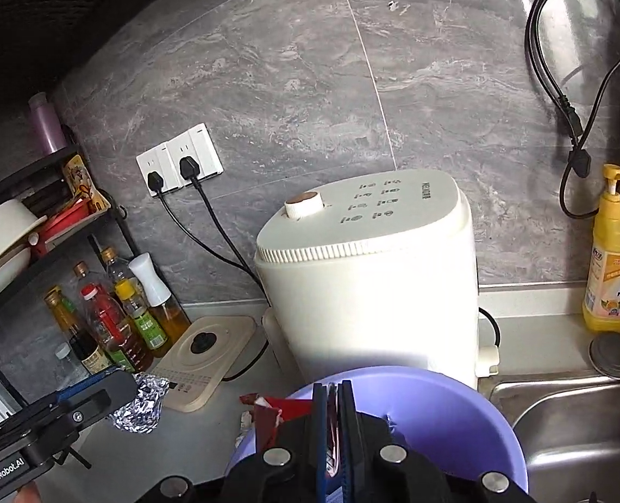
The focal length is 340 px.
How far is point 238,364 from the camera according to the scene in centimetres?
55.1

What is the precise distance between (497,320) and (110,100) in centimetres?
77.8

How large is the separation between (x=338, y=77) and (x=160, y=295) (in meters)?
0.516

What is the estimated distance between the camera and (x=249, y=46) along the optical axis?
0.402m

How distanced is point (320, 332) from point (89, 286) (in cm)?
52.6

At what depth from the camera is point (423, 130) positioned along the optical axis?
39.0 centimetres

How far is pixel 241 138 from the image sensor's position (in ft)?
1.564

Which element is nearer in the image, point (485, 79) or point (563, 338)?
point (485, 79)

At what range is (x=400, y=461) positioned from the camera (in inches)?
2.67

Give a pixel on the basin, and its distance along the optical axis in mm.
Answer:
(462, 411), 191 mm

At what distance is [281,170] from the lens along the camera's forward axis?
48.5 cm

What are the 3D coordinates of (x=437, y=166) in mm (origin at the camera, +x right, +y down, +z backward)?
(163, -116, -406)

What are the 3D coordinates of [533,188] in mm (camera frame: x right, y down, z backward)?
(290, -96, -364)

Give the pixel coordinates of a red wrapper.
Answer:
[271, 416]

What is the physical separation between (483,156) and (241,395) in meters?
0.471

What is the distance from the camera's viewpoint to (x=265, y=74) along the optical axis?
1.369ft

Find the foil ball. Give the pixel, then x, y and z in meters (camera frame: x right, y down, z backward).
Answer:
(141, 411), at (-0.093, 0.082, -0.148)

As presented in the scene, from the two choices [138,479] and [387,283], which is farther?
[138,479]

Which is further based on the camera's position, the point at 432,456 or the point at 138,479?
the point at 138,479

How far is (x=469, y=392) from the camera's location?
0.623 feet
